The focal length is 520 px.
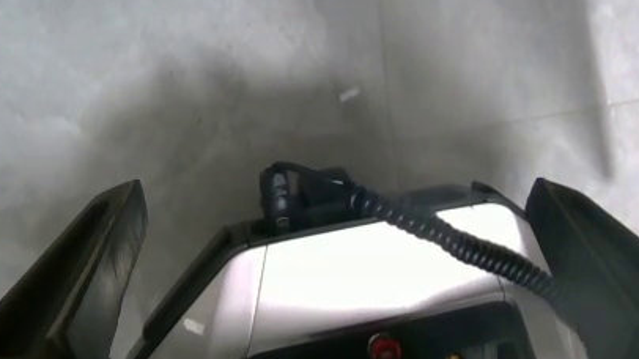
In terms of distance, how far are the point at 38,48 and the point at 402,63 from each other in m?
0.41

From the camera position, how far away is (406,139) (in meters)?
0.67

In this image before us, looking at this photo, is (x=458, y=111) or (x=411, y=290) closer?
(x=411, y=290)

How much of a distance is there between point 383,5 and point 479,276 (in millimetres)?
340

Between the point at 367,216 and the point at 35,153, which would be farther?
the point at 35,153

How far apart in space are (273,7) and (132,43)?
0.523 feet

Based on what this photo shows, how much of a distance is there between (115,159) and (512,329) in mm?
462

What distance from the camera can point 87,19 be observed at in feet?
1.79

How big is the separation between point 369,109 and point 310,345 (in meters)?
0.32

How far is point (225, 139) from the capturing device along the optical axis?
0.61 m

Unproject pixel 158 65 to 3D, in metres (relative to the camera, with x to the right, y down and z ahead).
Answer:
(-0.180, -0.126, 0.575)

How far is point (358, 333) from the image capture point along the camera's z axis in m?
0.44

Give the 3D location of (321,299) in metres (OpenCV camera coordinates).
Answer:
(0.001, 0.101, 0.425)

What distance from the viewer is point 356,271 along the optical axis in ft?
1.39

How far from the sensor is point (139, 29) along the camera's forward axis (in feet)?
1.84

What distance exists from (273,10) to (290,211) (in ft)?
0.90

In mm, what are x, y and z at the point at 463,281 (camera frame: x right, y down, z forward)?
(126, 90, 450)

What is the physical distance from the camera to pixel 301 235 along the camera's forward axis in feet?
1.34

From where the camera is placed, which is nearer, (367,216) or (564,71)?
(367,216)

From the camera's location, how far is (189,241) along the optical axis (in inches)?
24.77

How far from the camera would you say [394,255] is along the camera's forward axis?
428mm
